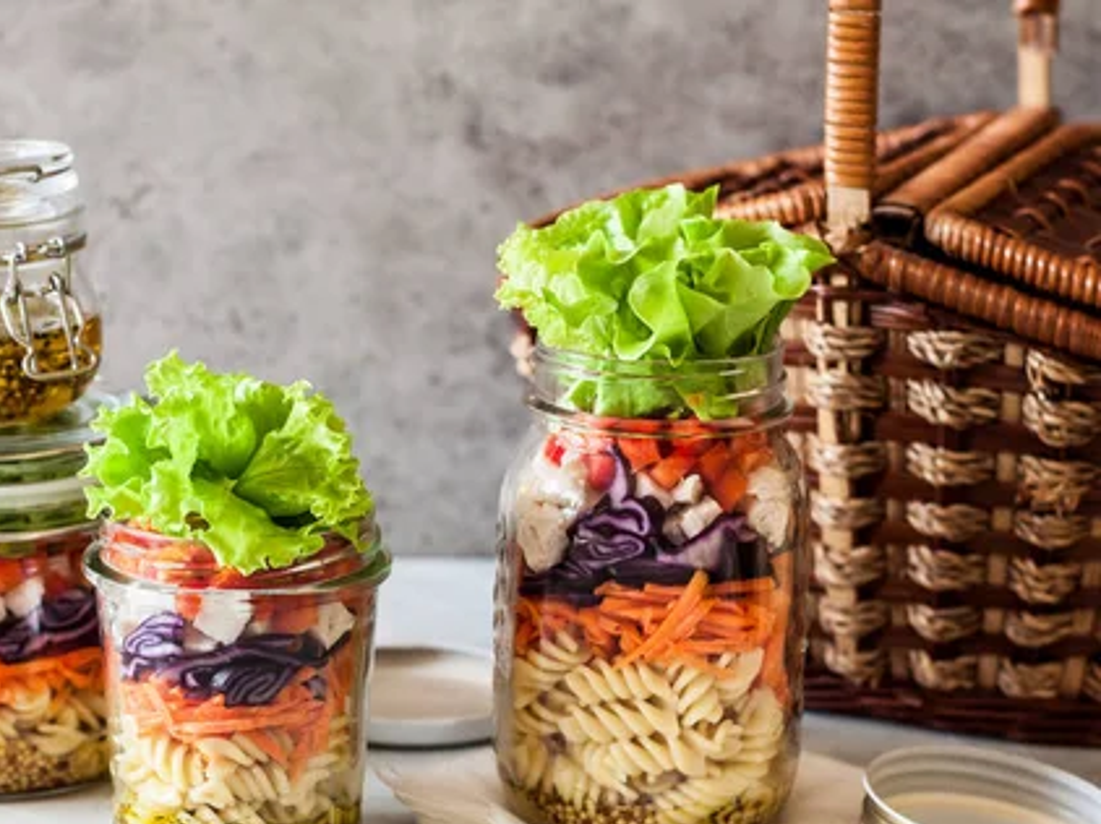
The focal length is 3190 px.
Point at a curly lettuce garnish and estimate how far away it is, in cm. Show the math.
Pixel: (658, 295)
Endpoints: (499, 295), (802, 295)
Span in the image = 802 - 499 = 303 px
Real span ≈ 8.5 cm
Depth = focal length * real span / span in the image = 3190 * 8.5 / 303 = 89.5 cm
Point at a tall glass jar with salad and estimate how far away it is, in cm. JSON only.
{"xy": [653, 530], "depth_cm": 90.6}
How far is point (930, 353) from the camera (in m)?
0.98
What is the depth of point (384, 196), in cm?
119.9
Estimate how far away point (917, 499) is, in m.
1.00
